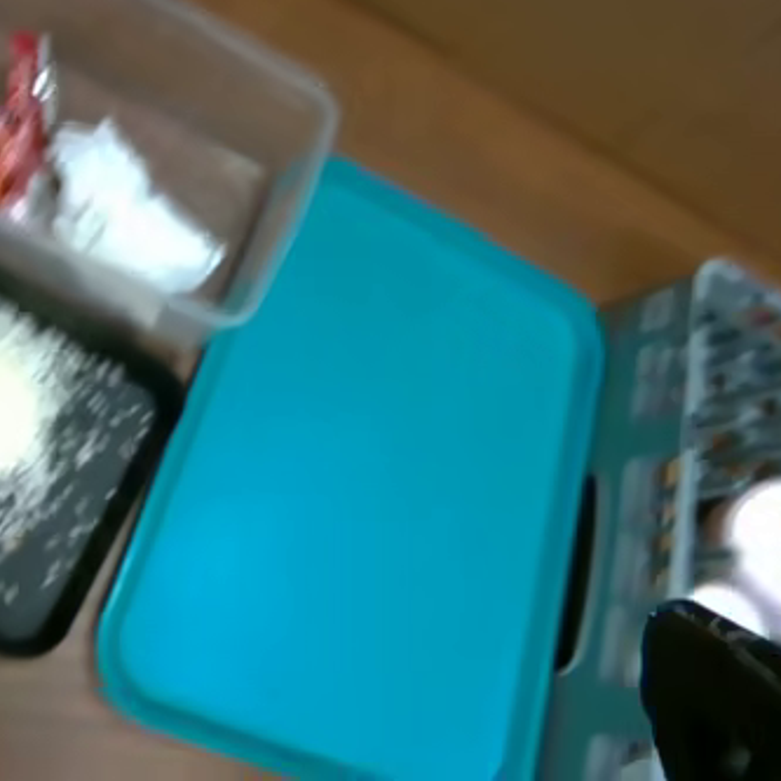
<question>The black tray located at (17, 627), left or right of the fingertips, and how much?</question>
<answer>15.1 cm left</answer>
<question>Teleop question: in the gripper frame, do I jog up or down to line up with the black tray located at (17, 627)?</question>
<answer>down</answer>
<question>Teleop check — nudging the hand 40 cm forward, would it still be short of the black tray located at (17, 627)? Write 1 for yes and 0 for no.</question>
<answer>0</answer>
